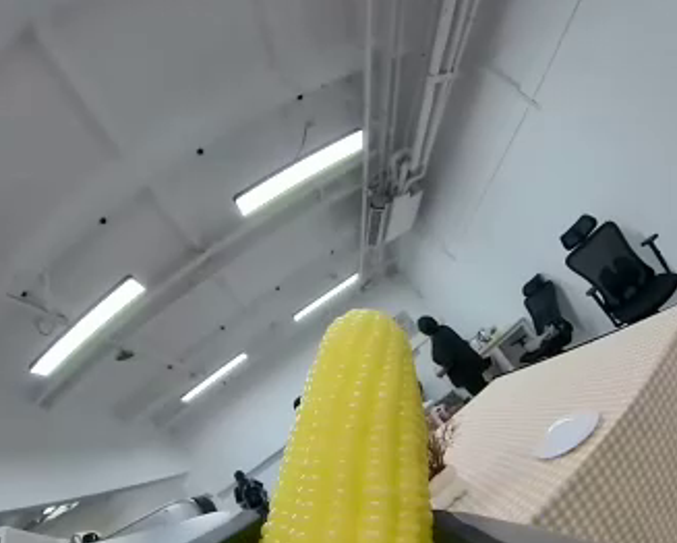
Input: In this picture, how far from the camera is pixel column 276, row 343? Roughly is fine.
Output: Around 5.48 m
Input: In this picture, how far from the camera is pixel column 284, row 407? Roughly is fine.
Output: Around 5.00 m
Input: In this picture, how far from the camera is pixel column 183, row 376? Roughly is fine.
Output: Around 4.46 m
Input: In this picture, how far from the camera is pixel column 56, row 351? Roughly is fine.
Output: Around 1.89 m
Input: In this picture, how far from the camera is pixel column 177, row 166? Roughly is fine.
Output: Around 2.61 m
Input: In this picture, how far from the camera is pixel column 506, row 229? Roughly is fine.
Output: Around 3.35 m
